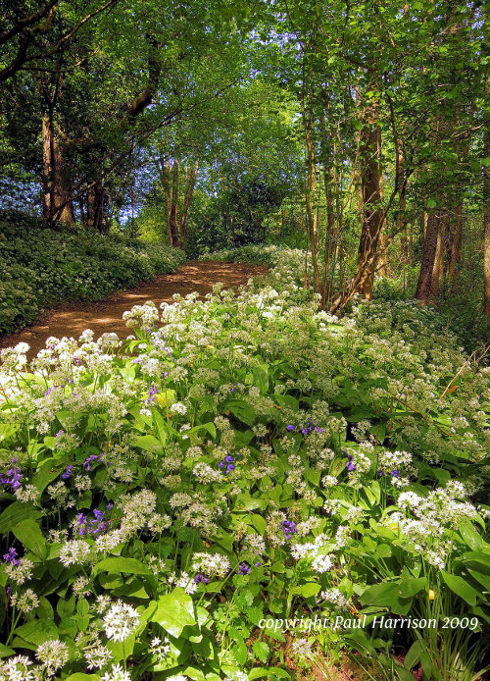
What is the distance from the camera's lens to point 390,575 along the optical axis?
6.29ft

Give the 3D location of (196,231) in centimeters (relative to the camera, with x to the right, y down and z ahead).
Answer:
(-403, -909, 2855)

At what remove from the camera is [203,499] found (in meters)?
2.03

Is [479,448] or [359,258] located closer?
[479,448]

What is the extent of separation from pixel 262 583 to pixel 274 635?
33 centimetres

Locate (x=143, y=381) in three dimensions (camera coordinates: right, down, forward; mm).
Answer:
(-919, 368, 3109)

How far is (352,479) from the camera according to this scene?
2379 millimetres

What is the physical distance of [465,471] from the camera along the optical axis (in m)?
2.66

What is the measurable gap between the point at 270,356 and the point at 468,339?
6.48 meters

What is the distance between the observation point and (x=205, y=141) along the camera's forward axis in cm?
1530

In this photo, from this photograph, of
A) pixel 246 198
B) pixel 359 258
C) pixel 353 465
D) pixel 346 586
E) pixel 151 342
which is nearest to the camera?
pixel 346 586

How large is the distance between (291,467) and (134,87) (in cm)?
1612

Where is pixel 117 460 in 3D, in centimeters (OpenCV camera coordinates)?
(-80, 75, 216)

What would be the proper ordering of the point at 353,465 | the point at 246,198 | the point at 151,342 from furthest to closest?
the point at 246,198 > the point at 151,342 > the point at 353,465

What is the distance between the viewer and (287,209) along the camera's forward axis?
17.5 meters

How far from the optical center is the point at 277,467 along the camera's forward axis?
2.50 metres

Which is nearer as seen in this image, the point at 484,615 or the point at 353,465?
the point at 484,615

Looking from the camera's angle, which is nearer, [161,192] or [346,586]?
[346,586]

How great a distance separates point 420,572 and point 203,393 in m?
1.84

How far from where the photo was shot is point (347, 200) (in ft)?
19.0

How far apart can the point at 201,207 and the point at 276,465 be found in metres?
28.9

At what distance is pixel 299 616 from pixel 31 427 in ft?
7.27

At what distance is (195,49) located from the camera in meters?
10.5
